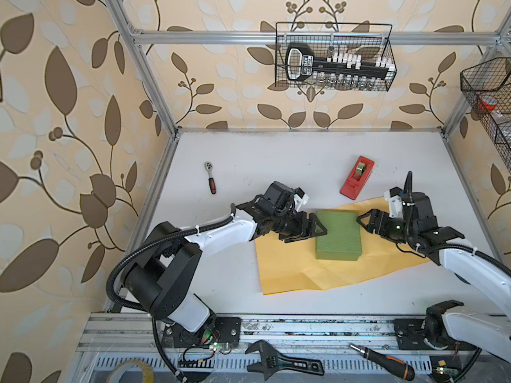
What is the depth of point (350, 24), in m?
0.92
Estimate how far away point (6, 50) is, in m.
0.55
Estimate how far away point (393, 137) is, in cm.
123.1
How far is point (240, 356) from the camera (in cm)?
72.4
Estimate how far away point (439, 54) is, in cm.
99.1
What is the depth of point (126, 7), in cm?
88.1
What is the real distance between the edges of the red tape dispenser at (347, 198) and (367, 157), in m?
0.17
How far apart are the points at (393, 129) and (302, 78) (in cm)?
55.7
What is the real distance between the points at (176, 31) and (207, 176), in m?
0.50
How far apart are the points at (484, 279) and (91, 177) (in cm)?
93.9
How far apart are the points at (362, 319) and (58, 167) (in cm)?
85.7
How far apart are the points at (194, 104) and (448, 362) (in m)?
1.16
